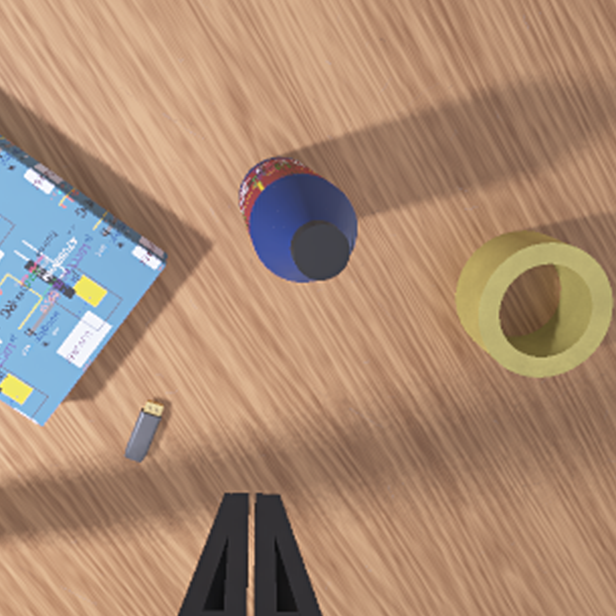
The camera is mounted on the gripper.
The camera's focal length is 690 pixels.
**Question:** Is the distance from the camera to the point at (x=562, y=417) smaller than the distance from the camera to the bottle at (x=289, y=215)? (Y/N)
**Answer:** N

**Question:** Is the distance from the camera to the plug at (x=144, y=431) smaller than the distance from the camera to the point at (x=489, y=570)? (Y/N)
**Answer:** Y

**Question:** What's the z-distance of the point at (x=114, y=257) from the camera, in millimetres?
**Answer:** 505 mm

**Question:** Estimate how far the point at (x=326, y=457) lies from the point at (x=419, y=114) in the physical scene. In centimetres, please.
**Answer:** 30.1 cm

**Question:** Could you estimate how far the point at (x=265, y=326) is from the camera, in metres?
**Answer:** 0.575 m

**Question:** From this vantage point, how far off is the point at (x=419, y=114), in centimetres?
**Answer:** 54.1 cm

